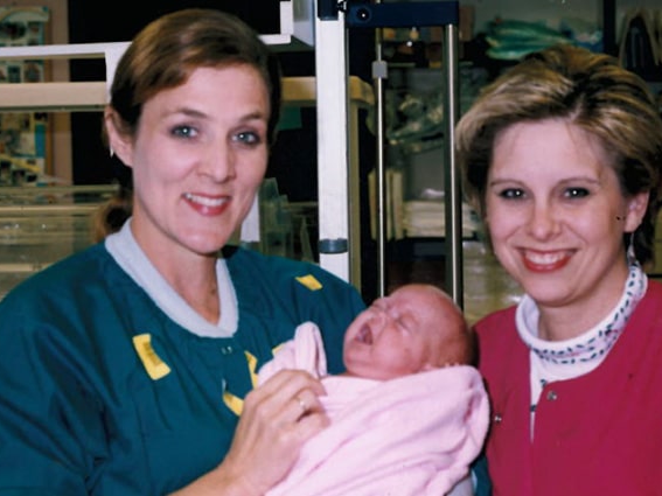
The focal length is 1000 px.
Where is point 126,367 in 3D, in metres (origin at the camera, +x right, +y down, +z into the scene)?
(-0.25, 0.14, 1.23)

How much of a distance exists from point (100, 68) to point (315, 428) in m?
3.17

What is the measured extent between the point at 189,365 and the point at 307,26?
2.21 ft

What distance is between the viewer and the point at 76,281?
4.15 feet

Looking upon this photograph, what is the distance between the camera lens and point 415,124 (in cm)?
469

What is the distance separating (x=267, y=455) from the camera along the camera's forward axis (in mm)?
1189

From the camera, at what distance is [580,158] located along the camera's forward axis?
4.48 ft

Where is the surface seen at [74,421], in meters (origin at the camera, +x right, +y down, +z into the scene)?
(-0.30, 0.20, 1.18)

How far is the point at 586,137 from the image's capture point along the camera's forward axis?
1.36 meters

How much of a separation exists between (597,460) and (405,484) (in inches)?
11.1

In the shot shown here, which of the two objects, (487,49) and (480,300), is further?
(487,49)

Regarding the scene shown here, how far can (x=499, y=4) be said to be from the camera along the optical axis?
497cm

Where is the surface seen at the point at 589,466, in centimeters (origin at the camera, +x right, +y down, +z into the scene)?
(36, 30, 138)

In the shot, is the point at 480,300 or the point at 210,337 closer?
the point at 210,337

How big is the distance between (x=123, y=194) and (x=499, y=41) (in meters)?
3.57

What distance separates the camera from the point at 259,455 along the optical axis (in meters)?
1.19

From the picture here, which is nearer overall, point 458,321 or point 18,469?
point 18,469

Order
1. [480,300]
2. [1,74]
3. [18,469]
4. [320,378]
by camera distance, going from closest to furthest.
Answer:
[18,469] < [320,378] < [480,300] < [1,74]

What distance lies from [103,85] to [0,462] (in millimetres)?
940

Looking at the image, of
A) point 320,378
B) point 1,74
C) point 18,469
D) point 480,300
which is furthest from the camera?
point 1,74

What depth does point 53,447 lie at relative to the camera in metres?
1.17

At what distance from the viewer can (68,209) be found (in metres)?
2.11

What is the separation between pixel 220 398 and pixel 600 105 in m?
0.64
